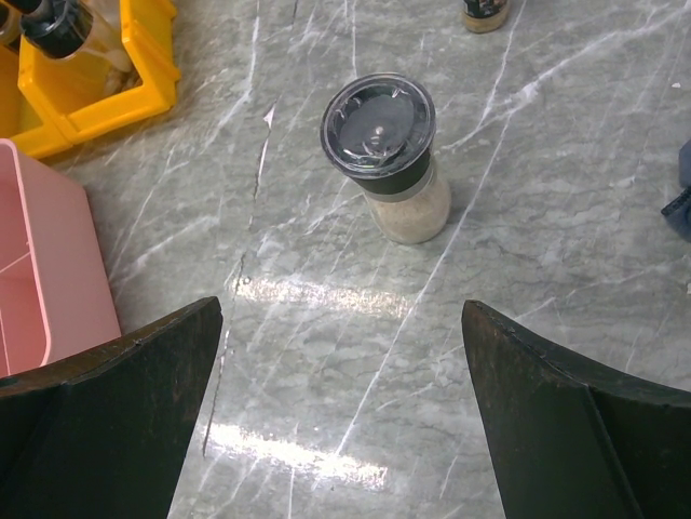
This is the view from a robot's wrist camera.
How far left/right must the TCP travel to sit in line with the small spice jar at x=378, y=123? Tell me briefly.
Looks like 0.017 m right.
